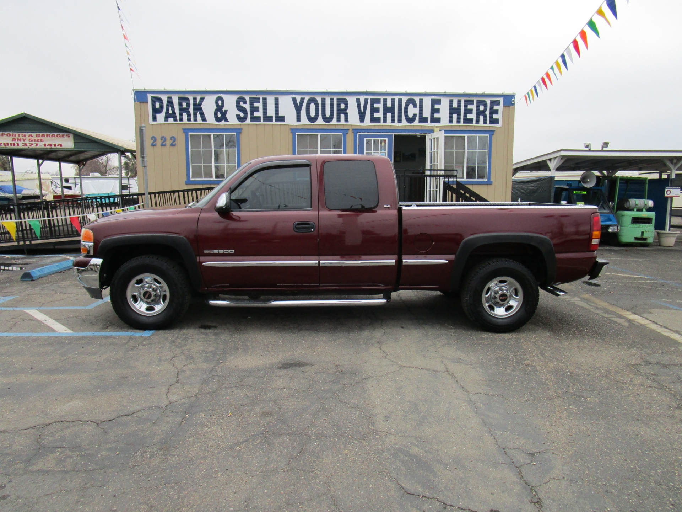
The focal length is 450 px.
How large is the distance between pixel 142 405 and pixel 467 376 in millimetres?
2678

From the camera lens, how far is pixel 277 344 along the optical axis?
186 inches

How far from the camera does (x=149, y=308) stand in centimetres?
509

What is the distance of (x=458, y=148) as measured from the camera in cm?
1422

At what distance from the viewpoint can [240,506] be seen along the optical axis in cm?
231

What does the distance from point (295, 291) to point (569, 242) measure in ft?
10.2

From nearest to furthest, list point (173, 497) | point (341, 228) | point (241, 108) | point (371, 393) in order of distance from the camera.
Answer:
point (173, 497)
point (371, 393)
point (341, 228)
point (241, 108)

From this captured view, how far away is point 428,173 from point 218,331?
10.9m

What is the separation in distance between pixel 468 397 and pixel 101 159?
8898 centimetres

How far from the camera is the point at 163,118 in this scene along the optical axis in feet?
45.6

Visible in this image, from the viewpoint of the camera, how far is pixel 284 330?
5.19 m

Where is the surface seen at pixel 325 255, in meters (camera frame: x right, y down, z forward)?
(-0.17, -0.01, 4.93)

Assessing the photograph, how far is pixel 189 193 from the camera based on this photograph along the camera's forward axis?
13.9 metres

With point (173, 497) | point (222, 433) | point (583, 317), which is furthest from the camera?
point (583, 317)

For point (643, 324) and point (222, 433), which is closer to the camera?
point (222, 433)

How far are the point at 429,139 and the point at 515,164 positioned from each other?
7.23 m

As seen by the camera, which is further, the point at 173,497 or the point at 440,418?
the point at 440,418

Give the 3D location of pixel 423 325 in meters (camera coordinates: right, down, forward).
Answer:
(1.00, 0.84, 5.45)

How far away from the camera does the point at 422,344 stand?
4746mm

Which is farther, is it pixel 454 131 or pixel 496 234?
pixel 454 131

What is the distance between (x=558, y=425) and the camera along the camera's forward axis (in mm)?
3119

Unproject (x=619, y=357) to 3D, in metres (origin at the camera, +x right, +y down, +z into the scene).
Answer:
(2.76, 1.00, 4.43)

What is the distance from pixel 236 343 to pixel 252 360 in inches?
21.6
